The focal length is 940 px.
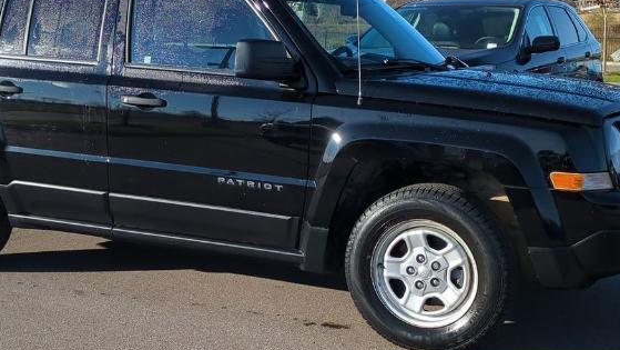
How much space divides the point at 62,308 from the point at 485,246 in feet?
7.56

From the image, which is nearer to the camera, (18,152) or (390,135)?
(390,135)

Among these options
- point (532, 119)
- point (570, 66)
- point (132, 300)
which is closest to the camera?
point (532, 119)

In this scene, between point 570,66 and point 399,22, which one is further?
point 570,66

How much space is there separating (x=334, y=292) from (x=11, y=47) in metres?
2.44

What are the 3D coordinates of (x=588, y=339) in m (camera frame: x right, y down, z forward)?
(1.41, 0.84, 4.95)

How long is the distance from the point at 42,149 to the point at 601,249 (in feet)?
10.2

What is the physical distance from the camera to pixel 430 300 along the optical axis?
15.6 feet

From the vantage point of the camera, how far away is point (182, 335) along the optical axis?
4.76 metres

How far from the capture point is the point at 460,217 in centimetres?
447

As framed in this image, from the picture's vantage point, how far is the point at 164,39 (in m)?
5.16

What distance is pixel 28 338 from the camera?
462 cm

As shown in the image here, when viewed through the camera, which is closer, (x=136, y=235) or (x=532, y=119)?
(x=532, y=119)

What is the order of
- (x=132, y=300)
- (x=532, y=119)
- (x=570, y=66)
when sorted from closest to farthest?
1. (x=532, y=119)
2. (x=132, y=300)
3. (x=570, y=66)

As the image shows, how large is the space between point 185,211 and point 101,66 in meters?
0.98

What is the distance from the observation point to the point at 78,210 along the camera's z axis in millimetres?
5415

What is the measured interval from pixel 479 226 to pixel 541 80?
1.21 meters

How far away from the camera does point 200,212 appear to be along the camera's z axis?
505 centimetres

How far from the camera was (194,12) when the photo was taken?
5.13 meters

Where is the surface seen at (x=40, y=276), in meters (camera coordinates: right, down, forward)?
(-1.67, 0.63, 5.73)

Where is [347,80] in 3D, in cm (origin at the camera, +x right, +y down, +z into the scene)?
(19, -48, 478)

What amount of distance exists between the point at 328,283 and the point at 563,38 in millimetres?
6261

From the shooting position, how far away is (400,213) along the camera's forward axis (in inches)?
181
